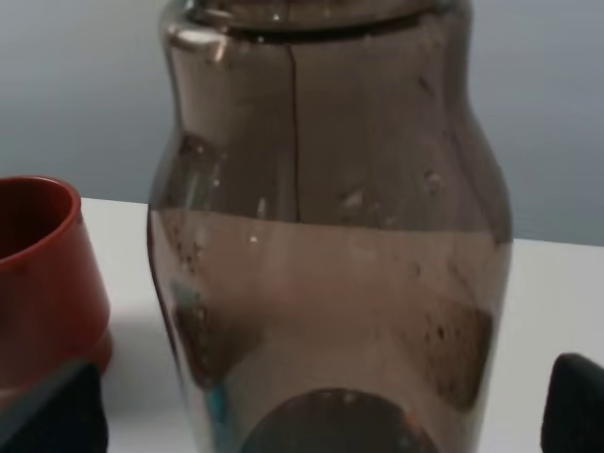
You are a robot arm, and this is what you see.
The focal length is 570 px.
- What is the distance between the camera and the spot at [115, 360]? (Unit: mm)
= 278
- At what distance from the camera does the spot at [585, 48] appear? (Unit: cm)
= 38.4
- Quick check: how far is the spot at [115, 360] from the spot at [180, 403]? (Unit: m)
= 0.043
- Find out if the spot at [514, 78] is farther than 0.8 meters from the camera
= No
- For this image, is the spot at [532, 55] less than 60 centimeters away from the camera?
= Yes
